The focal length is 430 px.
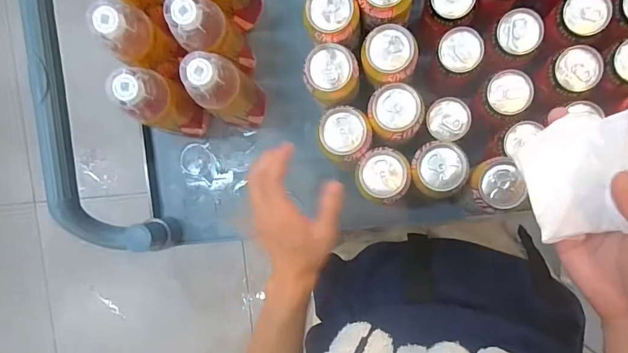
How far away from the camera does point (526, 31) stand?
0.517 meters

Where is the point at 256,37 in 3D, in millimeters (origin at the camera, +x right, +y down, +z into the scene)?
(-87, -212, 692)

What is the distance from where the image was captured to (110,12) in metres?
0.513

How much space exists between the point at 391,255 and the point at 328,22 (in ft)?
0.993

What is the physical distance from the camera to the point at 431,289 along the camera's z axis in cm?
46.0

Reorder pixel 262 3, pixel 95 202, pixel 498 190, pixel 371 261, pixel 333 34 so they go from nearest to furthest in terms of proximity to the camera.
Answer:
1. pixel 498 190
2. pixel 333 34
3. pixel 371 261
4. pixel 262 3
5. pixel 95 202

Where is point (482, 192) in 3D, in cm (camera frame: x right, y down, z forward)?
(18.9, 1.8, 46.6)

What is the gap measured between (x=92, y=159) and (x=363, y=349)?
5.145 ft

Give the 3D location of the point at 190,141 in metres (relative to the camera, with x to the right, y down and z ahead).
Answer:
(-0.191, -0.052, 0.692)

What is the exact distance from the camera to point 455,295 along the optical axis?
44.5 cm

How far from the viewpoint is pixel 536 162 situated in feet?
1.079

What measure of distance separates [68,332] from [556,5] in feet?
6.310

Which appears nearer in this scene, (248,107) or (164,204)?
(248,107)

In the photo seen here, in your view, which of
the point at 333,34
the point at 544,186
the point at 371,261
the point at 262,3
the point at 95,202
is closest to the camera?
the point at 544,186

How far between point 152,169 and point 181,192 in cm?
5.6

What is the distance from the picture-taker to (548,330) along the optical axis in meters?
0.409

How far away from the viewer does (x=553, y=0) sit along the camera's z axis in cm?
52.9

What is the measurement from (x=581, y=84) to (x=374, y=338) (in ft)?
1.305

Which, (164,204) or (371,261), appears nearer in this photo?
(371,261)

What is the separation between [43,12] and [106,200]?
1.207m

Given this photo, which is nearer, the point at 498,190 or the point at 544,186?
the point at 544,186

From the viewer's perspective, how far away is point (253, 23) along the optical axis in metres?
0.686

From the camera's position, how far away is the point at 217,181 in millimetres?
684
